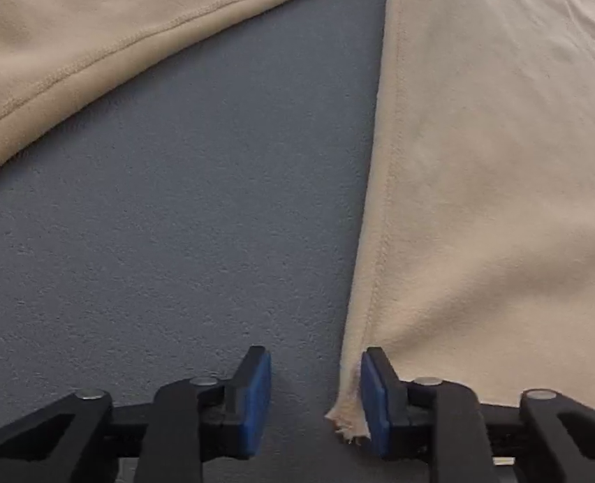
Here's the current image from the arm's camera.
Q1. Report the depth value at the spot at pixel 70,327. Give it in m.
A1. 0.160 m

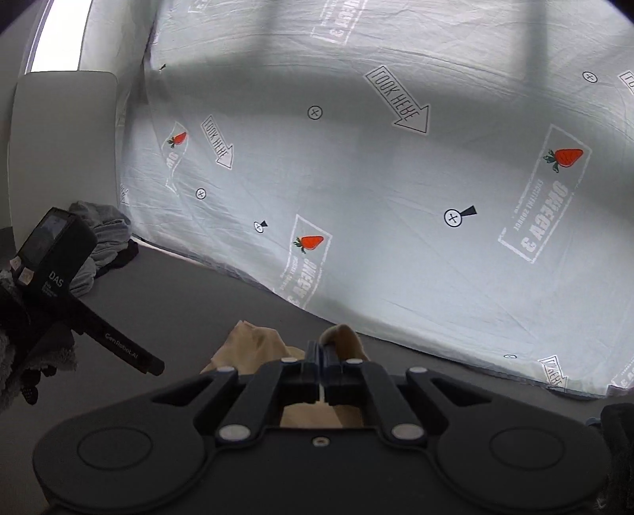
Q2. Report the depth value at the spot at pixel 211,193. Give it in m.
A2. 0.671 m

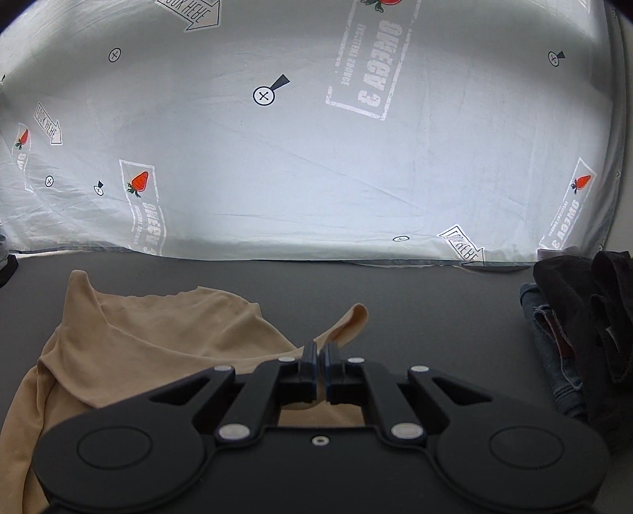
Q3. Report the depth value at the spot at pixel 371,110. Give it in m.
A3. 0.349 m

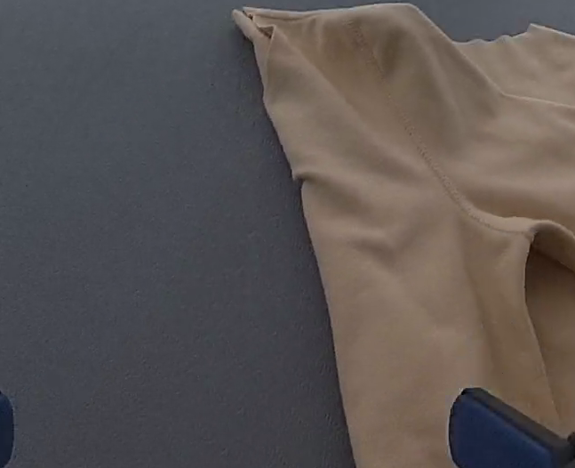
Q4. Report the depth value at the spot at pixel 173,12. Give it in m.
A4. 0.379 m

